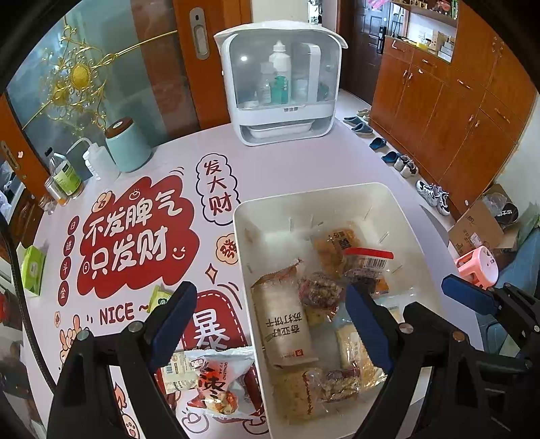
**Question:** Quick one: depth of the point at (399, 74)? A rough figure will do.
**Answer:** approx. 108 centimetres

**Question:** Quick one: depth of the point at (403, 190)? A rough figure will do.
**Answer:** approx. 38 centimetres

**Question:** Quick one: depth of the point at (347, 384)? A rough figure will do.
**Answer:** approx. 17 centimetres

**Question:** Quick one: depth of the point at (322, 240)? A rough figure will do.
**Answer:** approx. 28 centimetres

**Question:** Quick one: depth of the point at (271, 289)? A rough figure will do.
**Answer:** approx. 24 centimetres

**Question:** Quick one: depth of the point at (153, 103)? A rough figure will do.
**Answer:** approx. 44 centimetres

